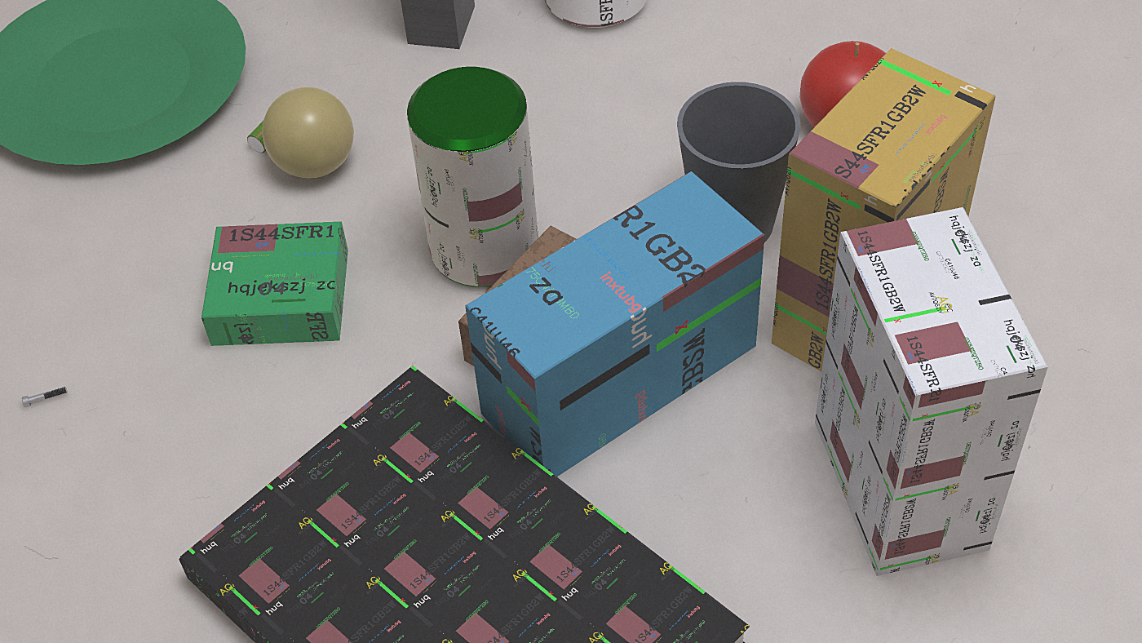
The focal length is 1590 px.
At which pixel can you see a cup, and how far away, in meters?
(741,138), 0.951 meters

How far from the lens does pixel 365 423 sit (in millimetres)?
862

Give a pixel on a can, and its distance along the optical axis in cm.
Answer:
(474,172), 86.6 cm

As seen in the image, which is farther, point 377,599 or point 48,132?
point 48,132

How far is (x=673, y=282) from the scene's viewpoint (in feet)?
2.675

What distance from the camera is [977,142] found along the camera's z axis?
2.702 ft

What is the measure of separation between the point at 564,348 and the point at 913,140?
20.2cm

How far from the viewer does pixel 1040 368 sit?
697mm

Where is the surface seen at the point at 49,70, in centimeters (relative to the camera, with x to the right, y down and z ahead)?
(-35.4, -17.0, 107.7)

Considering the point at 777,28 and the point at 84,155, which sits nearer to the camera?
the point at 84,155

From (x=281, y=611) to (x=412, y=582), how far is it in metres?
0.066

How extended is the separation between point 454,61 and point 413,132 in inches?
8.64

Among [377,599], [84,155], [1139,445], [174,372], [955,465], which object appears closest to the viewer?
[955,465]

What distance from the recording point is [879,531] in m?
0.790

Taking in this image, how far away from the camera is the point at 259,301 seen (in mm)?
910

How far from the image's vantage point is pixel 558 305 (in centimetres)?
80.9

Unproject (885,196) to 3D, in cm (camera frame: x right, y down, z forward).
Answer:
(15.2, -6.1, 76.8)

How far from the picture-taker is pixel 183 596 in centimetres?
82.3

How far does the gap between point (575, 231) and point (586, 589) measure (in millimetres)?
260
